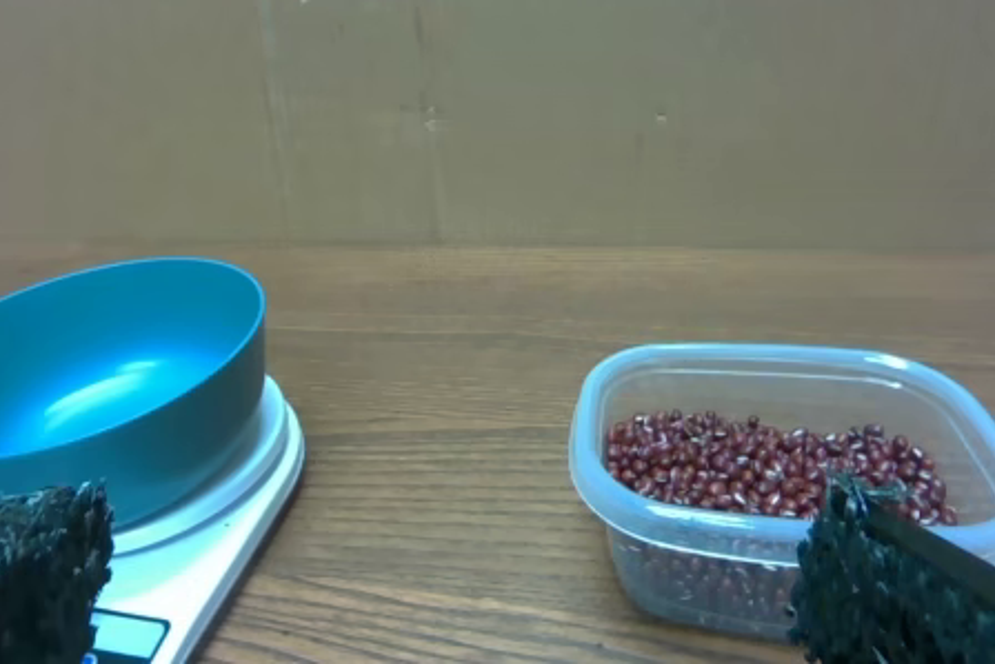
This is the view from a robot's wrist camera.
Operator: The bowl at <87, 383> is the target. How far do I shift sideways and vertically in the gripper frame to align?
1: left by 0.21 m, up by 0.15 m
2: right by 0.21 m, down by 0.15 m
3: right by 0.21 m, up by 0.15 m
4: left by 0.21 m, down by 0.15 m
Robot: 4
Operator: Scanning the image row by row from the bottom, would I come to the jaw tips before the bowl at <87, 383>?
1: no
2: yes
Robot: 2
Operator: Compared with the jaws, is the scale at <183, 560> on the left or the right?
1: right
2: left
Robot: 2
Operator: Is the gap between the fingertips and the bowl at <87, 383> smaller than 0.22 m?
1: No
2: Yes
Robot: 1
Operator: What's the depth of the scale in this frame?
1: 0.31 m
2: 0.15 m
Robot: 1
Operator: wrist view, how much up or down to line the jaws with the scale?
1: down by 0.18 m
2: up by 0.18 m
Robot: 1
